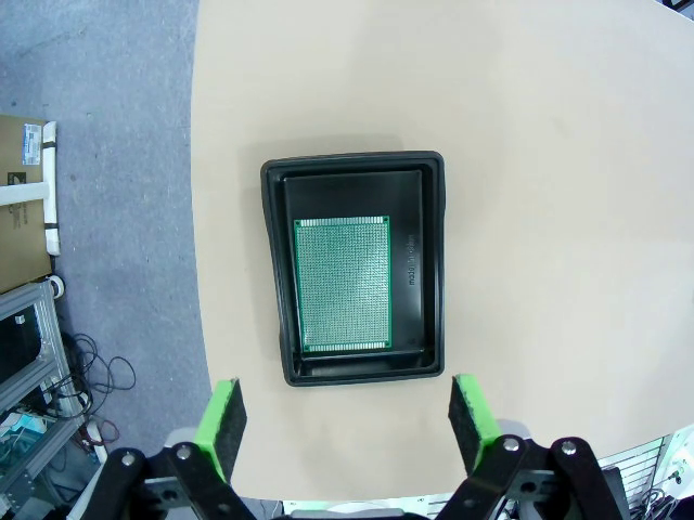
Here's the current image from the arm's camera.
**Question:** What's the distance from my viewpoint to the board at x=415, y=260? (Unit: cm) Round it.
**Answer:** 33

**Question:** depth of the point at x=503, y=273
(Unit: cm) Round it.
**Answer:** 34

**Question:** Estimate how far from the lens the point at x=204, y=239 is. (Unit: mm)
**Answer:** 321

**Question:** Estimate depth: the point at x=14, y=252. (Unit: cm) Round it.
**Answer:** 96

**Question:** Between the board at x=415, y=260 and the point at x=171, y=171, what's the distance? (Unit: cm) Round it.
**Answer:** 105

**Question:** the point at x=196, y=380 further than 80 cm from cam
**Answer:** Yes.

